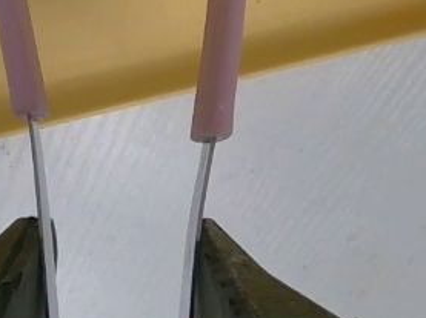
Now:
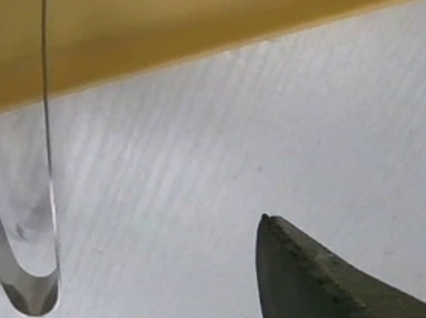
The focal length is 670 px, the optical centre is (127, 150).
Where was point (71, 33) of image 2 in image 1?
[108, 60]
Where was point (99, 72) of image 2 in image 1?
[129, 94]
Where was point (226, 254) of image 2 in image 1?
hidden
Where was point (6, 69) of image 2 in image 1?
[49, 89]
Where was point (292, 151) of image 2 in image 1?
[281, 157]
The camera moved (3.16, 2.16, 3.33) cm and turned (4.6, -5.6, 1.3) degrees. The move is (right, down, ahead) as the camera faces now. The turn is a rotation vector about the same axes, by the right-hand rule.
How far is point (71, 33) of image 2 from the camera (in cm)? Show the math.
Same point in image 1: (108, 60)
Lens distortion: small
With the camera's turn undone = (108, 60) rotated by (-4.6, 5.6, -1.3) degrees = (172, 114)
Disparity in x = 172 − 71 = 101 px
Pixels from centre = 172 − 127 = 45 px
Depth = (focal length × move right − pixels from centre × move ahead) / disparity = (670 × 3.16 − 45 × 3.33) / 101 = (2117.2 − 149.85) / 101 = 1967.35 / 101 = 19.5 cm
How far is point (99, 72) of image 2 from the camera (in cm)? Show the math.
Same point in image 1: (129, 94)
Lens distortion: small
With the camera's turn undone = (129, 94) rotated by (-4.6, 5.6, -1.3) degrees = (194, 147)
Disparity in x = 194 − 99 = 95 px
Pixels from centre = 194 − 127 = 67 px
Depth = (focal length × move right − pixels from centre × move ahead) / disparity = (670 × 3.16 − 67 × 3.33) / 95 = (2117.2 − 223.11) / 95 = 1894.09 / 95 = 19.9 cm
